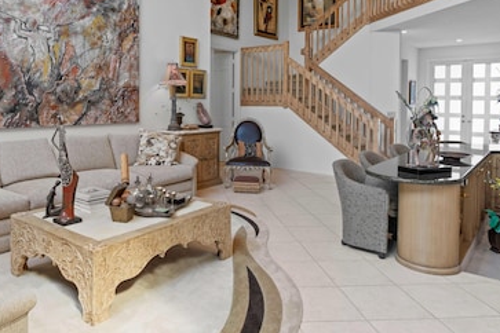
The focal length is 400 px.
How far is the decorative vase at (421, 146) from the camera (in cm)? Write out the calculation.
Edge pixels: (421, 127), (421, 166)
Real span ~ 32.3 cm
Span in the image = 166 - 127 = 39 px
Distance from the camera = focal length * real span / span in the image = 400 * 32.3 / 39 = 331.3 cm
